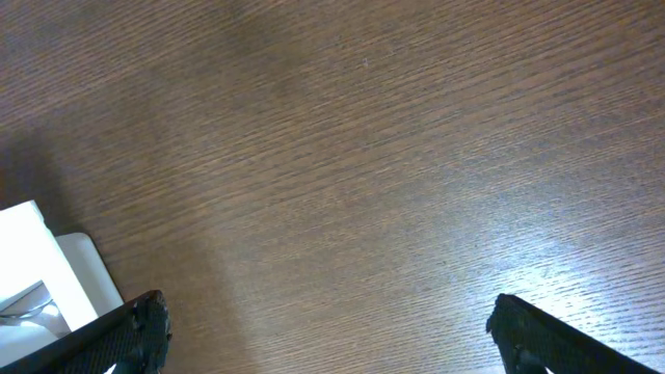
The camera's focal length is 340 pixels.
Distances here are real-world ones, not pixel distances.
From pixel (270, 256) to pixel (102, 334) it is 15.4 cm.
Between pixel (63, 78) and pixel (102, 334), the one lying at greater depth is pixel (63, 78).
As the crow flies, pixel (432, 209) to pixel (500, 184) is 4.2 cm.
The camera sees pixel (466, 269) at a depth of 21.1 cm.
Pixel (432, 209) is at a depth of 20.5 cm.
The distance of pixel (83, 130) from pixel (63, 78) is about 3.3 cm.
